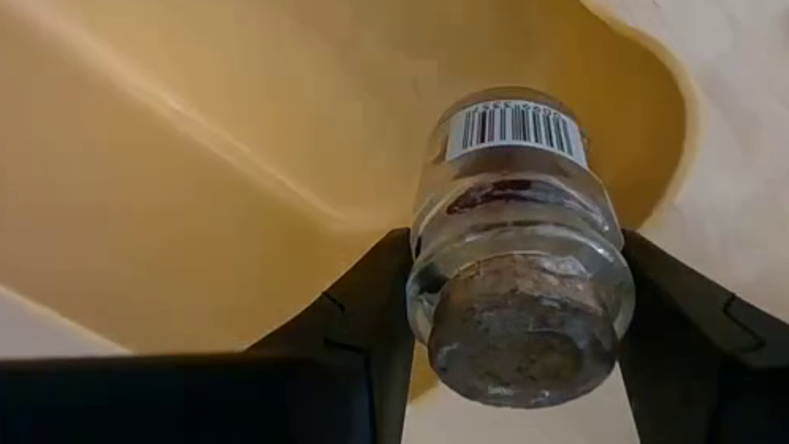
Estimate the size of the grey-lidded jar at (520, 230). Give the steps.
Physical span ≈ 6.1 cm
Endpoints: (520, 88), (520, 406)
Span in pixels = 406 - 88 = 318 px
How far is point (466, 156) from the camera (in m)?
0.095
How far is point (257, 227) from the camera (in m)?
0.180
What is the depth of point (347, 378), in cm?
5.1
